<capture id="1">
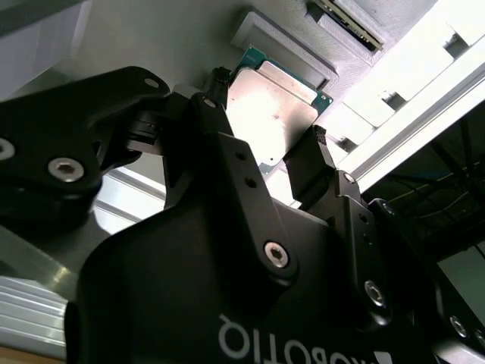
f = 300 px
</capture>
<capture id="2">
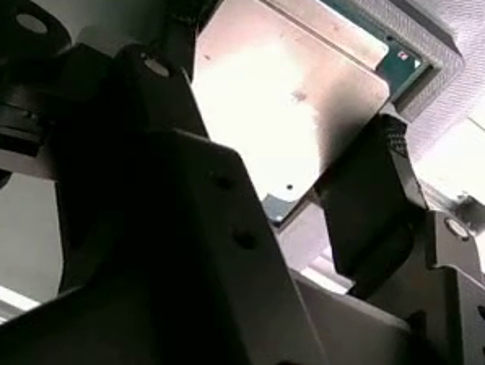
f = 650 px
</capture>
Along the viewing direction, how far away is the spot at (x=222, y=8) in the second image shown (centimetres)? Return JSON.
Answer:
{"answer_cm": 13.2}
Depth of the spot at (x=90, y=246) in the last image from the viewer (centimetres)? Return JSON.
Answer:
{"answer_cm": 10.1}
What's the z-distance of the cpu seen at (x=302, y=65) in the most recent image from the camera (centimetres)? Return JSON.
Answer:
{"answer_cm": 14.0}
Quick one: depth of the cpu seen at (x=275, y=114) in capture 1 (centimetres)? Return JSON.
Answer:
{"answer_cm": 15.4}
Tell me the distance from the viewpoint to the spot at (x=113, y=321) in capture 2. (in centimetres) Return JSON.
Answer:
{"answer_cm": 7.5}
